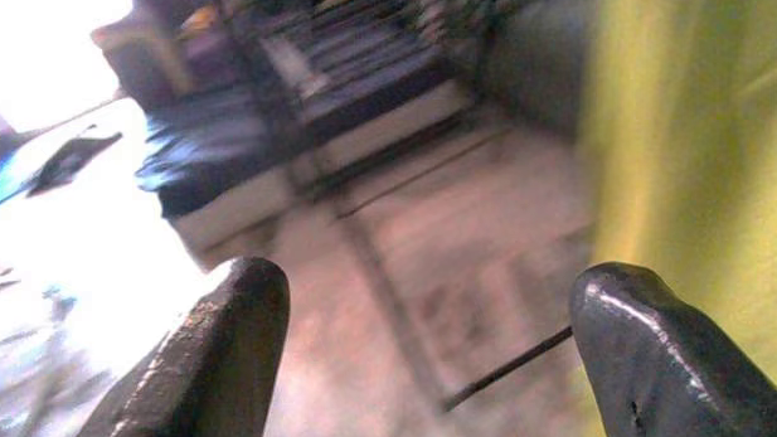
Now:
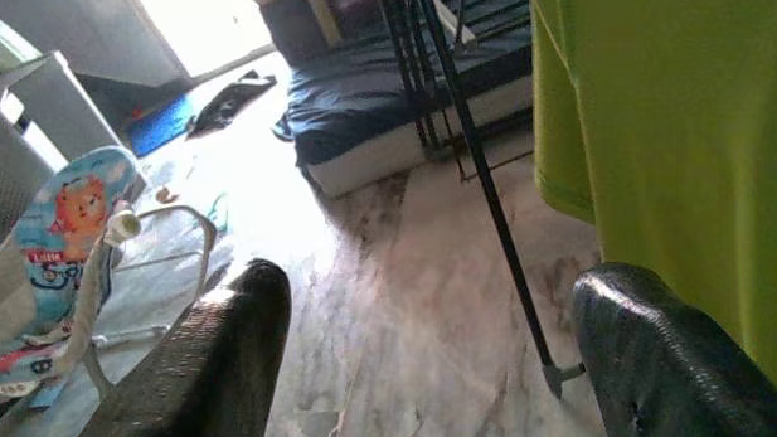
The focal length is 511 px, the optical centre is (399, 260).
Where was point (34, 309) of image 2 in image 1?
out of view
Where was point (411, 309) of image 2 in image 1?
[297, 356]
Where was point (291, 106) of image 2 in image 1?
[150, 155]
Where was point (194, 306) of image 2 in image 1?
on the gripper
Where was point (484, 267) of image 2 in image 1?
[366, 304]
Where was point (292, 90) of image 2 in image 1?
[149, 138]
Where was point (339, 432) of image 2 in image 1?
out of view
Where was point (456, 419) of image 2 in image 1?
out of view
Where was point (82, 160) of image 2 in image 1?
out of view
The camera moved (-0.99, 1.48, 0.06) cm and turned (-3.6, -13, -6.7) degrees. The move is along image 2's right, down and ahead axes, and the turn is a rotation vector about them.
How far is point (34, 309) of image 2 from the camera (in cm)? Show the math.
Same point in image 1: out of view, so can't triangulate
Estimated depth ≈ 120.0 cm
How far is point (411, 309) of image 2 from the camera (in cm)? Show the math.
Same point in image 1: (297, 356)
Lens distortion: small
Corrected for the turn = (297, 356) rotated by (3.6, 13, 6.7) degrees = (406, 316)
Disparity in y = 316 - 309 = 7 px, too small to triangulate
Estimated depth ≈ 104.4 cm
